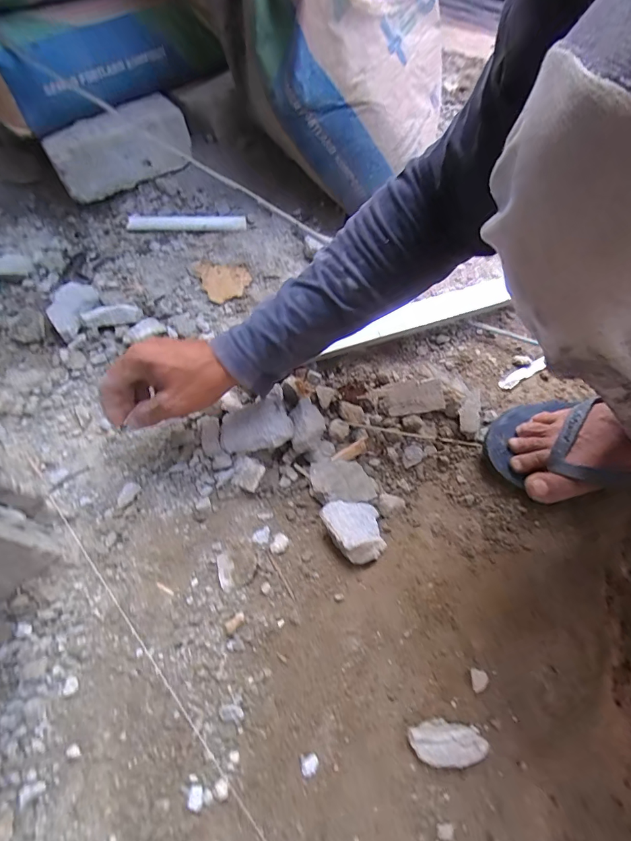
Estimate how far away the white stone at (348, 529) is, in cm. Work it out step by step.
Endpoints: (338, 500), (368, 564)
Actual size ≈ 7.1 cm
Apparent size = sqrt((368 - 338)^2 + (564 - 500)^2) = 71 px
Focal length ≈ 420 px
Distance = focal length * actual size / apparent size = 420 * 7.1 / 71 = 42.0 cm
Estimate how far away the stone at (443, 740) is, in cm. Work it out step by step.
Endpoints: (408, 743), (489, 745)
Actual size ≈ 6.4 cm
Apparent size = sqrt((489 - 408)^2 + (745 - 743)^2) = 81 px
Distance = focal length * actual size / apparent size = 420 * 6.4 / 81 = 33.2 cm
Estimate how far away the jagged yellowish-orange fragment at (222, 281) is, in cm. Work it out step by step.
Endpoints: (195, 275), (251, 275)
Actual size ≈ 8.1 cm
Apparent size = 251 - 195 = 56 px
Distance = focal length * actual size / apparent size = 420 * 8.1 / 56 = 60.8 cm
